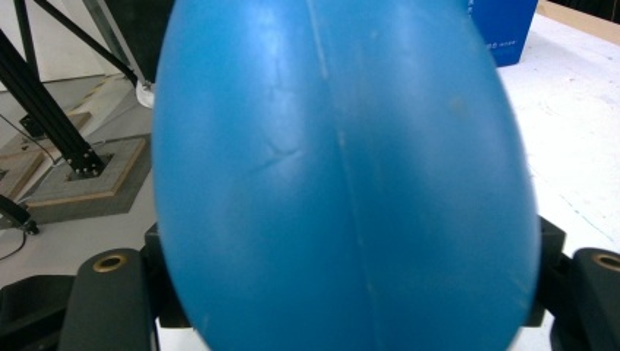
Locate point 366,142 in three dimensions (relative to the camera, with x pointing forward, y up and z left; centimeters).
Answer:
(5.0, 0.5, -0.9)

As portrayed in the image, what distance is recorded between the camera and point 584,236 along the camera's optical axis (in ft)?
0.63

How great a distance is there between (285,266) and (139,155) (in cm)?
172.4

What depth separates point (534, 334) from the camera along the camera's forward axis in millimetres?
156

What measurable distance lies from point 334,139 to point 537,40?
0.49m

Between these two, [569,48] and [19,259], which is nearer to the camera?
[569,48]

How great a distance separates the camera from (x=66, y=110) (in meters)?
2.10

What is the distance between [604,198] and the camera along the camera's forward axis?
0.691 feet

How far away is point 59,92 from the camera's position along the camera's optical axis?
2.38 m

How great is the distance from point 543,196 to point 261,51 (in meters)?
0.24

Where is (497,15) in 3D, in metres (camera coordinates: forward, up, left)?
(0.329, 0.167, -0.197)

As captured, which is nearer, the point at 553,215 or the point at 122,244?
the point at 553,215

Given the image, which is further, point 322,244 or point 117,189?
point 117,189

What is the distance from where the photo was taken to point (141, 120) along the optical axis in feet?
5.98

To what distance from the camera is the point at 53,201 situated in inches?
53.41

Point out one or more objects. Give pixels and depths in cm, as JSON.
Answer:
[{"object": "bottle", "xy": [344, 182], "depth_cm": 4.9}]

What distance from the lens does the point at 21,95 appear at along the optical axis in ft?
3.96

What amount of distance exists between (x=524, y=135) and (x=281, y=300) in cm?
29.5
